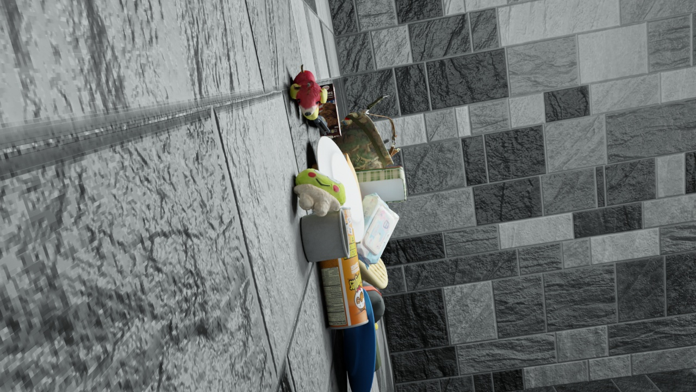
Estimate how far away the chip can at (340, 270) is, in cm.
93.4
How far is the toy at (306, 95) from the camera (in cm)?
95.5
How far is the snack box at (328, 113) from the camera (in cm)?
133.4
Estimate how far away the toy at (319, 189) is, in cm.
81.5
